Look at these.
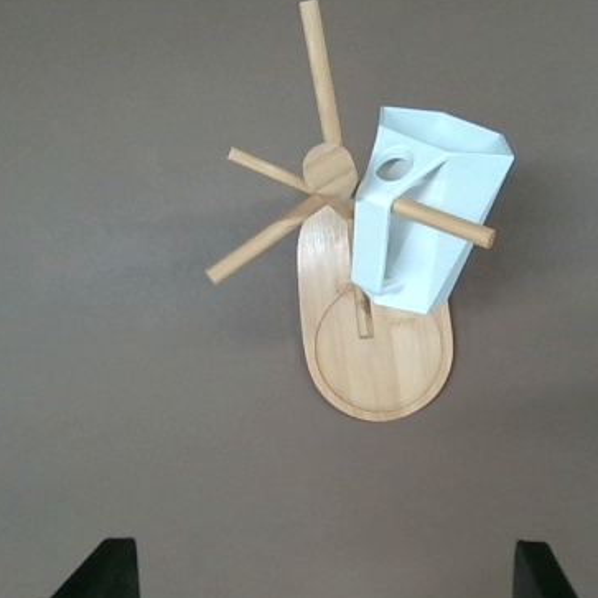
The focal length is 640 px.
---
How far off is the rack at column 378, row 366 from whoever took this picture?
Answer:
That's 59.3 centimeters.
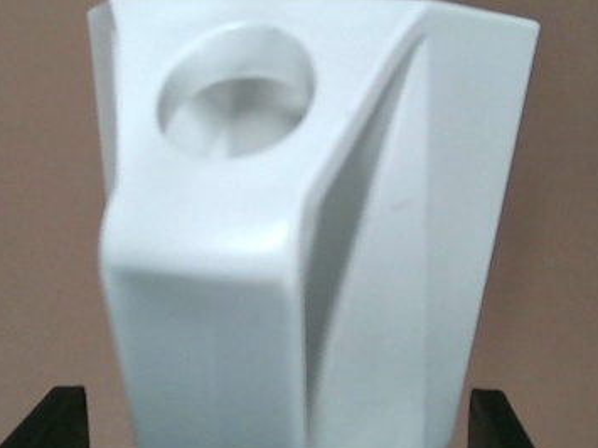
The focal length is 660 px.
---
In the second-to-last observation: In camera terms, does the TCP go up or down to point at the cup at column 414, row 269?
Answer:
Go up.
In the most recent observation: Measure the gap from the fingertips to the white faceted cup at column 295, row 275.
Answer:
7.5 centimeters in a straight line.
